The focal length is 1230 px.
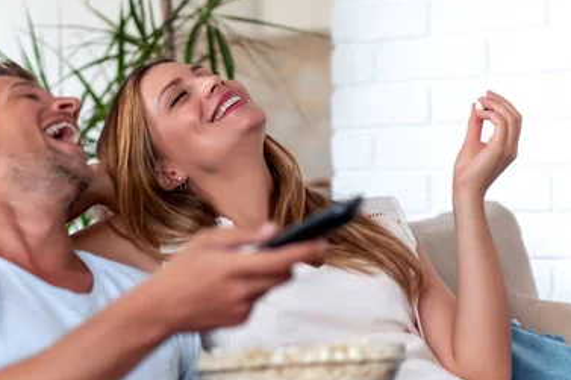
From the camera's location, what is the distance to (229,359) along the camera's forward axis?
110cm

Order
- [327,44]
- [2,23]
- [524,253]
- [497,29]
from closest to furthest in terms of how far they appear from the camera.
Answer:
[524,253]
[497,29]
[2,23]
[327,44]

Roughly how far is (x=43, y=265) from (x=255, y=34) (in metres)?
3.70

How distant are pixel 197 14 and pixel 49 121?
1.60 m

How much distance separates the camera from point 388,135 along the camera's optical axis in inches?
122

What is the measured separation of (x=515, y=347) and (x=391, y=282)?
1.07 feet

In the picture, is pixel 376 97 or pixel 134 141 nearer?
pixel 134 141

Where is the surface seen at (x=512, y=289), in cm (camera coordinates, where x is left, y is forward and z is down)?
(-44, 242, 20)

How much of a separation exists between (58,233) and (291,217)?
1.85 feet

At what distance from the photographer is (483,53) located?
300 cm

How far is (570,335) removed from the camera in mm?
2288

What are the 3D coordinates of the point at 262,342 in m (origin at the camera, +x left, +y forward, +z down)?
(0.03, 1.67, 0.21)

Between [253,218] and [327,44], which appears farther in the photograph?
[327,44]

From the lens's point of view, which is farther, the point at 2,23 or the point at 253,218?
the point at 2,23

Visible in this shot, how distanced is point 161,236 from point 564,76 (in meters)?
1.45

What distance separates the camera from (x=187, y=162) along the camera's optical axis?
1925 millimetres

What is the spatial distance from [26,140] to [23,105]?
6 centimetres

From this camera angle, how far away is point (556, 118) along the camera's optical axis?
2935mm

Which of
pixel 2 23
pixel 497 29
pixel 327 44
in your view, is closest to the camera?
pixel 497 29

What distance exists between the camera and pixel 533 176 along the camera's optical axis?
116 inches

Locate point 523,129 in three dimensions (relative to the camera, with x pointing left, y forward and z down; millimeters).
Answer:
(-565, 2962, -144)

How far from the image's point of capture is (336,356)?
1.08m

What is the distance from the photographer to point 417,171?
305cm
